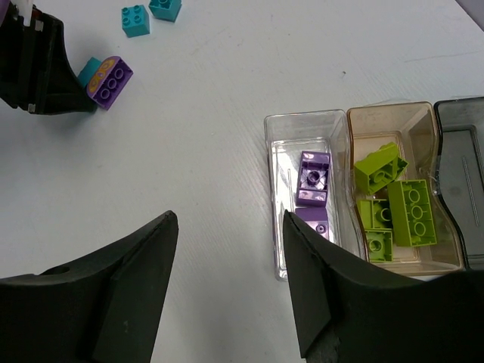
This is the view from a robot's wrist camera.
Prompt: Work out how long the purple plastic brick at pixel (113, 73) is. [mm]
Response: 64 mm

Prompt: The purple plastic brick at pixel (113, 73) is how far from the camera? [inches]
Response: 14.8 in

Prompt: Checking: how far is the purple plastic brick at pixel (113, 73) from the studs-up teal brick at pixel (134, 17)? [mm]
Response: 87 mm

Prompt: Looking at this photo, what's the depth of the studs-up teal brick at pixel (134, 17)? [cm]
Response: 39.4 cm

